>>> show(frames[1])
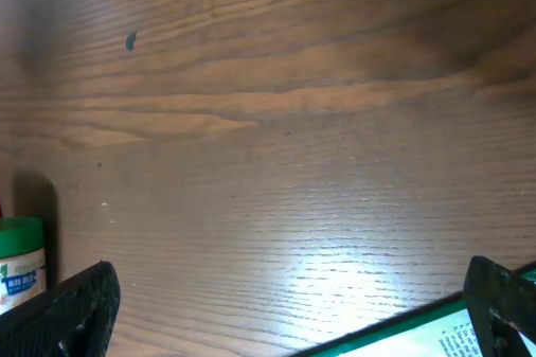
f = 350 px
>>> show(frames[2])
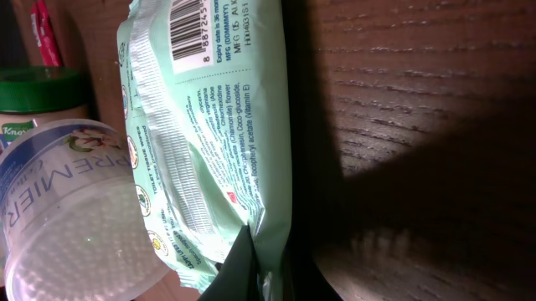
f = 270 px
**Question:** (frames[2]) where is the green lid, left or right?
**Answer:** left

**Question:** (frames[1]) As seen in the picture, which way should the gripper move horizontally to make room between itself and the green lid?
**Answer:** right

